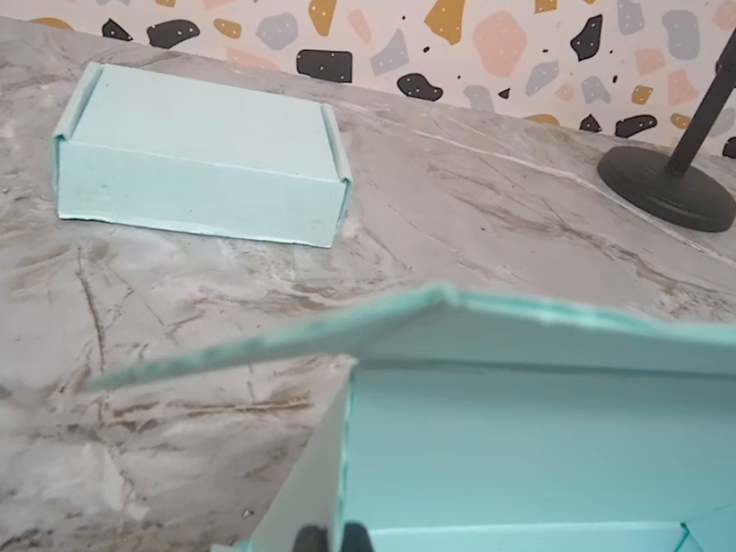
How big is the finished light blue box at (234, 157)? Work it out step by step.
Physical span ~ 15.3 cm
Opposite edges: (54, 137), (349, 171)
Span in pixels = sqrt((349 - 54)**2 + (171 - 137)**2) = 297 px
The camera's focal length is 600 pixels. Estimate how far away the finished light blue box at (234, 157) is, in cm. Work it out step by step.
Depth = focal length * physical span / span in pixels = 600 * 15.3 / 297 = 30.9 cm
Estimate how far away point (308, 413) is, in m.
0.250
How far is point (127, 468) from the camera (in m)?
0.212
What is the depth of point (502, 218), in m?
0.427
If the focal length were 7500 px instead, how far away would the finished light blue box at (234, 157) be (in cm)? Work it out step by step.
Depth = focal length * physical span / span in pixels = 7500 * 15.3 / 297 = 386.4 cm
